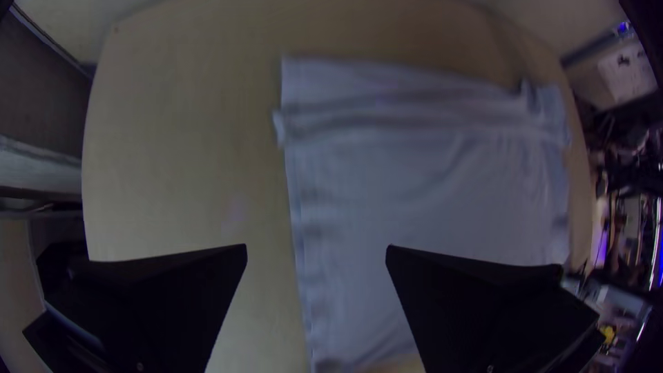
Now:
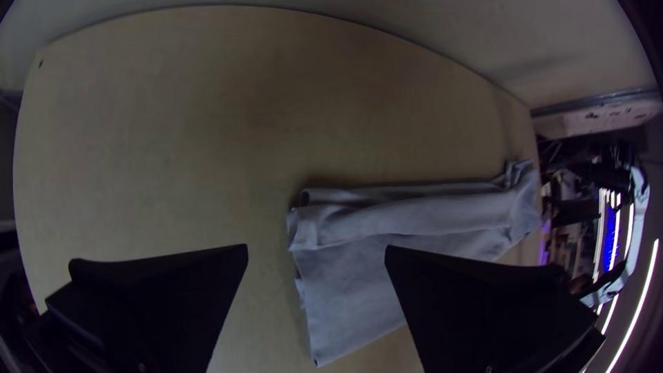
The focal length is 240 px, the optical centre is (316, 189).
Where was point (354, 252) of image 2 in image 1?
[331, 110]
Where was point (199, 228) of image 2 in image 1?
[212, 89]
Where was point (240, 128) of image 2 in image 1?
[246, 37]
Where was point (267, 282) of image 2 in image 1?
[254, 124]
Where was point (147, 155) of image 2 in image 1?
[187, 57]
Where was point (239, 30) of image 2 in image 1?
out of view
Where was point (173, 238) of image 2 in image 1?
[194, 97]
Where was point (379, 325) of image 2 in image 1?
[370, 196]
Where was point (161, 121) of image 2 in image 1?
[198, 40]
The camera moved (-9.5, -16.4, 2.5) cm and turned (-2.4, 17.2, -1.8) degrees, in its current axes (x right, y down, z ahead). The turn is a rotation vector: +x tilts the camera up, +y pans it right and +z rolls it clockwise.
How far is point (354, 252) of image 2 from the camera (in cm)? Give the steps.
In image 1: (331, 110)
Lens distortion: small
Without the rotation = (331, 110) rotated by (2.4, -17.2, 1.8) degrees = (260, 96)
Parallax in y = 96 - 252 = -156 px
Pixels from centre = 96 - 189 = -93 px
Depth = (focal length × move down - pixels from centre × move ahead) / parallax = (240 × (-16.4) - (-93) × 2.5) / (-156) = (-3936 - (-232.5)) / (-156) = -3703.5 / (-156) = 23.7 cm
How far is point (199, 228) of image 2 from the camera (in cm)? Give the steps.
In image 1: (212, 89)
Lens distortion: too large to triangulate
Depth ≈ 17.1 cm
